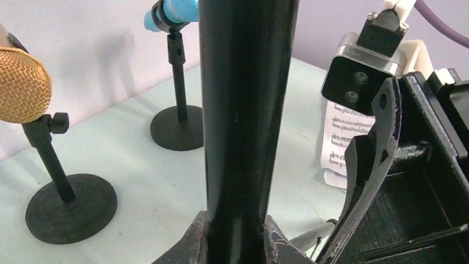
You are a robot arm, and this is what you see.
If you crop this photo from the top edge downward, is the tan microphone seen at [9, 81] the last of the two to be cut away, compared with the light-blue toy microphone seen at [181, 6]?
yes
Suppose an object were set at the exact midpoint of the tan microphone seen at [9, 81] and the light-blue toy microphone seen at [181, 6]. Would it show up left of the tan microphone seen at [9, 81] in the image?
no
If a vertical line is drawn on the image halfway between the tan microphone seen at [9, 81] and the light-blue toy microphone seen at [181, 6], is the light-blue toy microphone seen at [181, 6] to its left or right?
right
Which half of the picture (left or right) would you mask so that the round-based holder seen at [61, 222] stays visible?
right
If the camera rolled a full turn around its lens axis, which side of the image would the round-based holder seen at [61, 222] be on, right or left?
left
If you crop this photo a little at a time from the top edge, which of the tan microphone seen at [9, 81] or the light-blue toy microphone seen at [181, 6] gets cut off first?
the light-blue toy microphone
